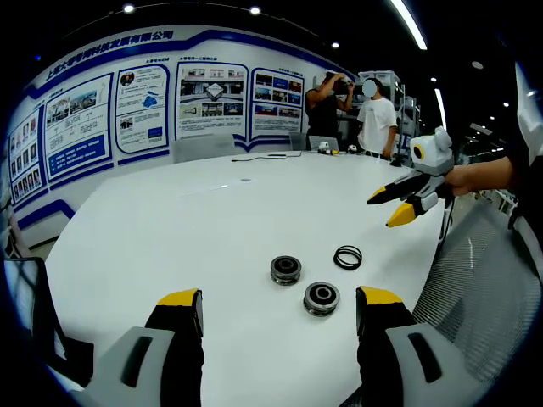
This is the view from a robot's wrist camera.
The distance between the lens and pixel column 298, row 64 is 2.211 m.
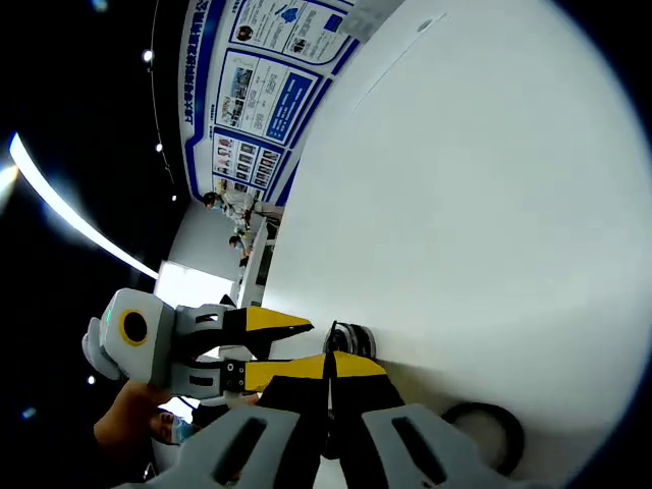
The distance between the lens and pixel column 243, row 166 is 2.929 m.
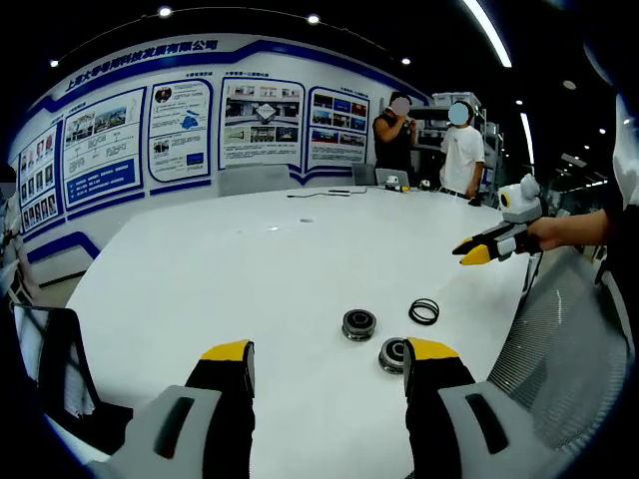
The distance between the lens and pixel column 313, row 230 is 0.583 m.
